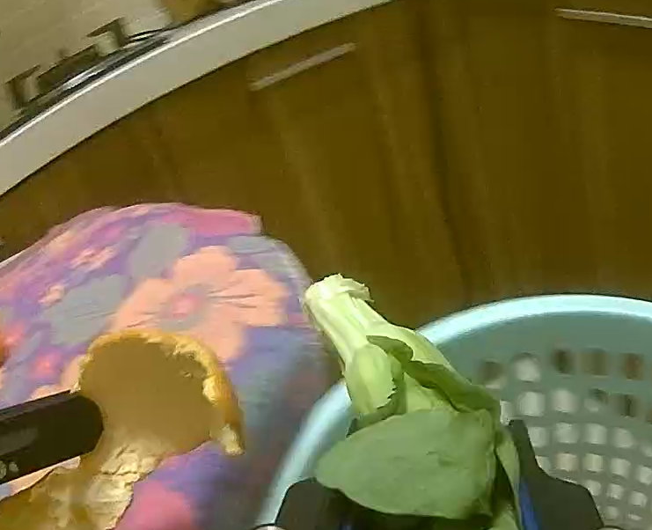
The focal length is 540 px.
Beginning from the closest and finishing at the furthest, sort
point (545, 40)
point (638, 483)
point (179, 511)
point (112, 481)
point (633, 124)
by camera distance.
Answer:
point (112, 481)
point (179, 511)
point (638, 483)
point (633, 124)
point (545, 40)

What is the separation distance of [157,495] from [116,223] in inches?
12.38

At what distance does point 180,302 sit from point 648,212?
55.9 centimetres

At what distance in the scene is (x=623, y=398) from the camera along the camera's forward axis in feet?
0.892

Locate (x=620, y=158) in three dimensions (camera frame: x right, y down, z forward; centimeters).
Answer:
(35.2, -13.8, 58.2)

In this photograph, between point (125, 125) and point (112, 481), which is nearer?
point (112, 481)

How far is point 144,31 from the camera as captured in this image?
3.493ft

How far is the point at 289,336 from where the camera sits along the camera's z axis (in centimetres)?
27.0

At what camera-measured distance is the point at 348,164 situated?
74.7 centimetres

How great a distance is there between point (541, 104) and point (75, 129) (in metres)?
0.587

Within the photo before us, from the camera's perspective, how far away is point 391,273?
848mm

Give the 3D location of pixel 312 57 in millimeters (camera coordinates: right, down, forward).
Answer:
(-25, -264, 662)

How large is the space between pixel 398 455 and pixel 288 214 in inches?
26.20

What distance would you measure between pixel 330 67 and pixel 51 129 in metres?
0.356

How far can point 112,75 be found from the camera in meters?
0.568

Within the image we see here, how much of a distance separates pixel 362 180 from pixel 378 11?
240mm

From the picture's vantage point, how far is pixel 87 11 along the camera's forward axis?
3.265 feet

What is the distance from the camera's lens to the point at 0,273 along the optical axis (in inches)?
20.38

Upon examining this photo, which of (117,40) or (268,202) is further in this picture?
(117,40)

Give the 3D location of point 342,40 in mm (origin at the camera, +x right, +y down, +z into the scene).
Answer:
(11, -292, 667)

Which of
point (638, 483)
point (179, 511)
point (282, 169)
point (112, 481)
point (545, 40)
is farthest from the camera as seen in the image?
point (282, 169)

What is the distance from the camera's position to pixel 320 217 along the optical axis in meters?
0.761

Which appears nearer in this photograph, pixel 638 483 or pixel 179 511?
pixel 179 511
